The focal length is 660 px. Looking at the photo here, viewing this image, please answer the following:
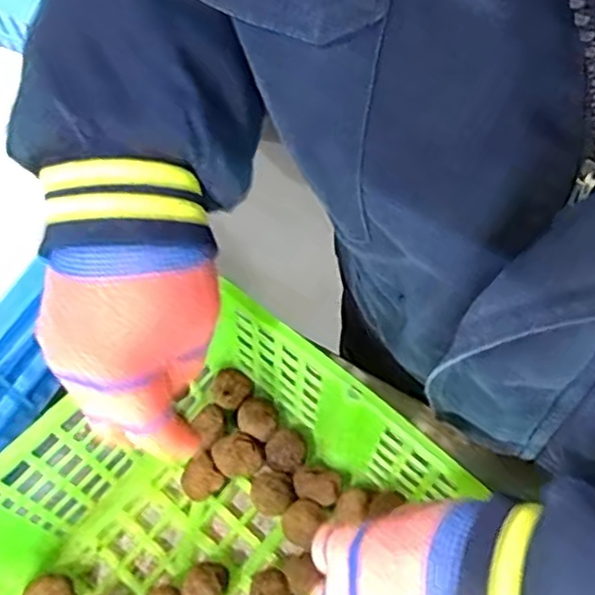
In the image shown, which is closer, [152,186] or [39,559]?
[152,186]

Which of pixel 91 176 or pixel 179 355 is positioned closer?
pixel 91 176

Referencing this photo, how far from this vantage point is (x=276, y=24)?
0.565ft

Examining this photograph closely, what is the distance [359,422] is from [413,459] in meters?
0.033

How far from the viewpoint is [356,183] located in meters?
0.203

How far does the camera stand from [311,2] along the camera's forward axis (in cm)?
16.3

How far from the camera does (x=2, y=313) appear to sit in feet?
1.195

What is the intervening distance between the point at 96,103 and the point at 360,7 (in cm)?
12.6

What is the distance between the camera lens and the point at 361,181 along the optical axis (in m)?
0.201

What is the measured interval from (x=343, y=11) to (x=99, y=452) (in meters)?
0.292

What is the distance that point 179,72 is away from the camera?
0.826 ft

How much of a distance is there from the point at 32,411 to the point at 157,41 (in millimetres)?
278

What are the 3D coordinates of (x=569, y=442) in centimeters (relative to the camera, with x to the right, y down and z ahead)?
(10.3, 5.5, 24.4)

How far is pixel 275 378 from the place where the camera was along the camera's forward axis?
39.5 cm

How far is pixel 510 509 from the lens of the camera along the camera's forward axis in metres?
0.233

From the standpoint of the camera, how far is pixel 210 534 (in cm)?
40.2

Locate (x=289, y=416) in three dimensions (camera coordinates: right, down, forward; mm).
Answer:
(-4, 75, 426)

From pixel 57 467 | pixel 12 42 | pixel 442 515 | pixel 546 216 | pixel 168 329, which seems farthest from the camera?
pixel 12 42

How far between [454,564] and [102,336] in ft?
0.511

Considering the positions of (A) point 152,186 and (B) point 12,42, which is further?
(B) point 12,42

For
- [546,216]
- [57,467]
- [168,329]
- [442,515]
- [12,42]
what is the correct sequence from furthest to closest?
[12,42], [57,467], [168,329], [442,515], [546,216]

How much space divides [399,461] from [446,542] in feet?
0.359

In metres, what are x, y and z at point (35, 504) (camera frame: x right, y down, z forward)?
(-0.133, 0.105, 0.358)
